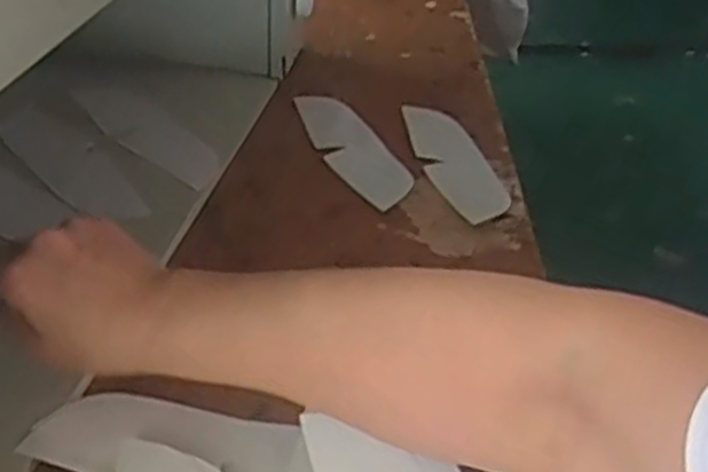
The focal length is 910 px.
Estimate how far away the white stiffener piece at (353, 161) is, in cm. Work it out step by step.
Endpoints: (300, 96), (396, 203)
Real size ≈ 12.8 cm
Size in pixels = √((396 − 300)² + (203 − 96)²) = 144 px
Depth = focal length × real size ÷ size in pixels = 910 × 12.8 ÷ 144 = 80.9 cm
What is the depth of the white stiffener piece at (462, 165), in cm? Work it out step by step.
Endpoints: (411, 105), (489, 220)
Real size ≈ 12.2 cm
Size in pixels = √((489 − 411)² + (220 − 105)²) = 139 px
Depth = focal length × real size ÷ size in pixels = 910 × 12.2 ÷ 139 = 79.9 cm
